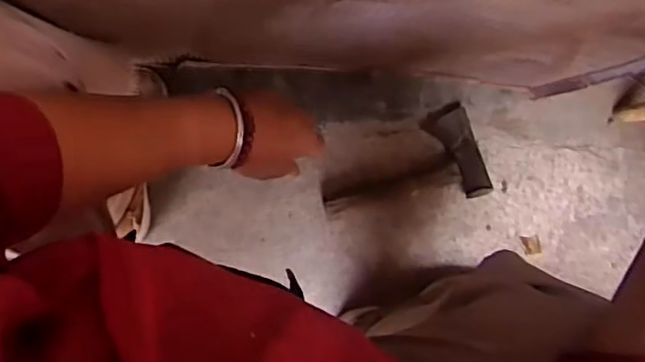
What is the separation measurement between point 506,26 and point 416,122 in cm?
34.2

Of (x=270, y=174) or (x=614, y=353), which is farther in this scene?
(x=270, y=174)

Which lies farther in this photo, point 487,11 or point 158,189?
point 158,189

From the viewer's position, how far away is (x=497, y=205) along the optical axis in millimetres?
942

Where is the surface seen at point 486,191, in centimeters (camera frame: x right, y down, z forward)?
(24.4, 1.6, 90.5)

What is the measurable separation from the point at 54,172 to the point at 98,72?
0.943 ft

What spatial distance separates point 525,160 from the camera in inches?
37.41

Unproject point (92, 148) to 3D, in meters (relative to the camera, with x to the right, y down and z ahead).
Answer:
(-0.164, -0.024, 0.447)

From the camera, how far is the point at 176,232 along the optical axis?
35.46 inches

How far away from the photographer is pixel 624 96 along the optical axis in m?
0.966

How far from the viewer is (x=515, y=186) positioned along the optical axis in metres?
0.946

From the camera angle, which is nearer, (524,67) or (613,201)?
(524,67)

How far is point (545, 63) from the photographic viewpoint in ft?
2.461

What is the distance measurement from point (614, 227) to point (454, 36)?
0.480 metres

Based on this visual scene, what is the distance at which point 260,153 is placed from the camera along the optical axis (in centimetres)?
52.3

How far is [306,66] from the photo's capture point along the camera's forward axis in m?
0.888

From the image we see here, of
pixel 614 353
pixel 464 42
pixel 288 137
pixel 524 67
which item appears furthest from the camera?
pixel 524 67

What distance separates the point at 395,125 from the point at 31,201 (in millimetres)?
622

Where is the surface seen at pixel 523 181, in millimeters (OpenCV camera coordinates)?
(312, 1, 946)

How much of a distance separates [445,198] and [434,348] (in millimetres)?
417

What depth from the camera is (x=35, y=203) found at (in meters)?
0.386

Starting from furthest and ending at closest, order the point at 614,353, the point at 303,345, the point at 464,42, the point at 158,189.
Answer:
the point at 158,189 > the point at 464,42 > the point at 614,353 > the point at 303,345

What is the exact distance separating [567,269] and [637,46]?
43.2 cm
